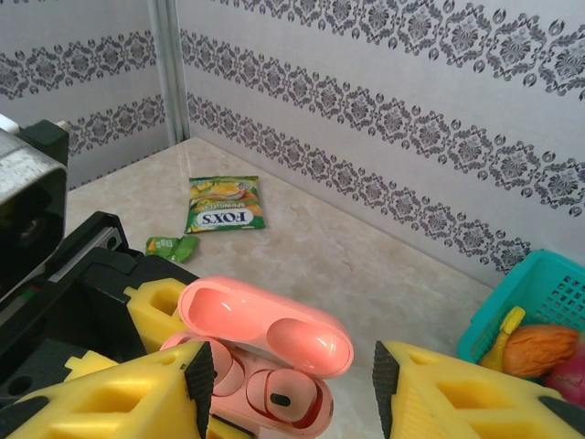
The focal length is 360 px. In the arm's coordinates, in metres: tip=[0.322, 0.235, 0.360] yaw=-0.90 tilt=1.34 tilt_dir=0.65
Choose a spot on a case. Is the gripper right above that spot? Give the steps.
Case: pixel (265, 398)
Going straight down, the gripper lands at: (287, 411)
Gap right in the picture: about -0.008 m
Gap up in the picture: about 0.003 m
Picture right, in the arm's axes = (cos(yaw), sin(yaw)) = (cos(-0.90), sin(-0.90)) = (0.622, -0.783)
Picture up, in the arm's axes = (-sin(yaw), cos(yaw)) = (0.783, 0.622)
Move = gap right * picture right + gap up * picture up = -0.008 * (0.622, -0.783) + 0.003 * (0.783, 0.622) = (-0.003, 0.008) m
Target = tip + move = (0.322, 0.235) + (-0.003, 0.008) = (0.319, 0.243) m
Distance to move = sqrt((-0.003)^2 + 0.008^2) = 0.009 m
Lined up (within 0.02 m)? 0.009 < 0.02, so yes
